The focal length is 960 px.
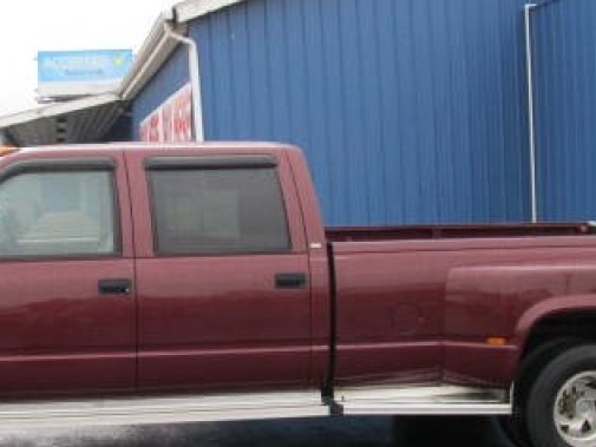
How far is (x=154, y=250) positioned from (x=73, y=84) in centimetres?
5036

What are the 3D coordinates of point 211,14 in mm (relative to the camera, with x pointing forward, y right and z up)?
(10795, -971, 2345)

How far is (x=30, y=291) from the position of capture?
5016mm

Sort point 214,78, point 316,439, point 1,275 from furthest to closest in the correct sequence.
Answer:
point 214,78, point 316,439, point 1,275

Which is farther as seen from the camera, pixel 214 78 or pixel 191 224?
pixel 214 78

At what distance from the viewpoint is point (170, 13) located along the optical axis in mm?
10603

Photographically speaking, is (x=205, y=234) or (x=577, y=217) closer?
(x=205, y=234)

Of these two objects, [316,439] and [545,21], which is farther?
[545,21]

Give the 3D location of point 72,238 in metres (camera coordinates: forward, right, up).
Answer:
(5.21, -1.24, -0.08)

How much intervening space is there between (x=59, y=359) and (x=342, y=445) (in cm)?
212

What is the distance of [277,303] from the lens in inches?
208

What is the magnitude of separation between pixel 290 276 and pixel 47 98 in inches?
1525

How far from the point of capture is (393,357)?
5485 mm

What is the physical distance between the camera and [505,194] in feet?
38.8

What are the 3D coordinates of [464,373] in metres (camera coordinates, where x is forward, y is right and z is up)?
(5.56, 0.93, -0.85)

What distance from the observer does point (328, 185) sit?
1124 centimetres

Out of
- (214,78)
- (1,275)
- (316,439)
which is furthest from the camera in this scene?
(214,78)

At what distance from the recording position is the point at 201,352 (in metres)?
5.23

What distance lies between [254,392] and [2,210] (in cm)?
174

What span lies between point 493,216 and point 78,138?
17700 millimetres

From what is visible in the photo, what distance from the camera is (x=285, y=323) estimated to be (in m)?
5.30

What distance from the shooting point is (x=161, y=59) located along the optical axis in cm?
1299

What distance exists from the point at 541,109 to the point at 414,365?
6.81 metres
